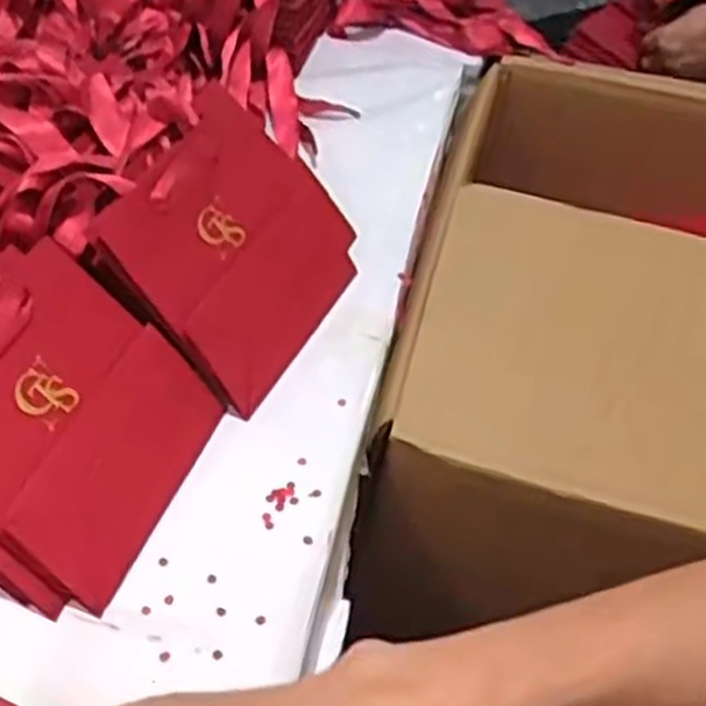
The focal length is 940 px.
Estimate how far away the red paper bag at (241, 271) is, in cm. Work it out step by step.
Opposite edges: (149, 171), (316, 331)
Actual span ~ 13.7 cm
Span in pixels = sqrt((316 - 149)**2 + (331 - 171)**2) = 231 px
Distance = focal length * actual span / span in pixels = 940 * 13.7 / 231 = 55.7 cm
